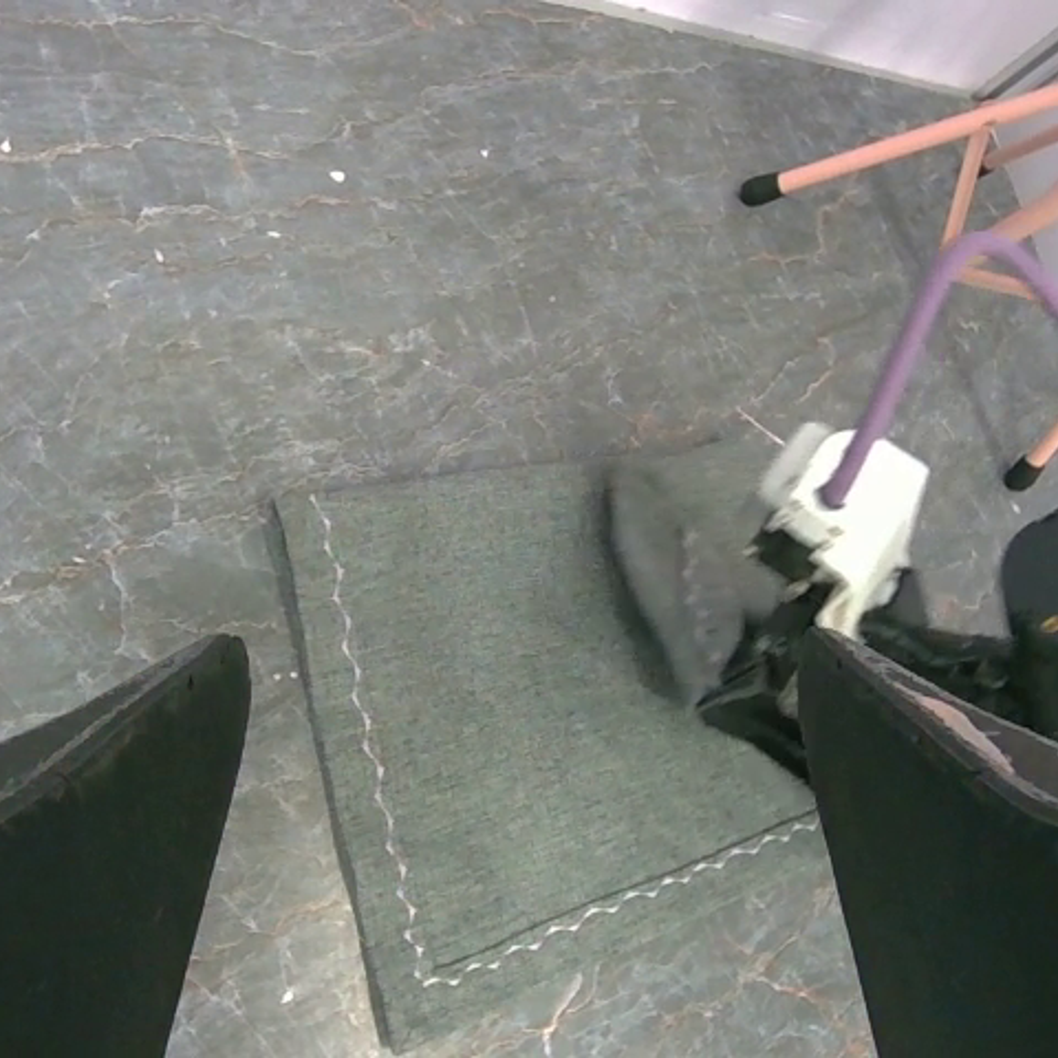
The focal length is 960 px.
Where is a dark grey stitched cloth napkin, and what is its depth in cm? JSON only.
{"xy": [558, 816], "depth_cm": 46.6}
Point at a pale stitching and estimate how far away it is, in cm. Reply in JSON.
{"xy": [752, 847], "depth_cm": 51.0}
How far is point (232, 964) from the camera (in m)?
0.382
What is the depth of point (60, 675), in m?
0.381
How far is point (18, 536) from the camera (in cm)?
38.8
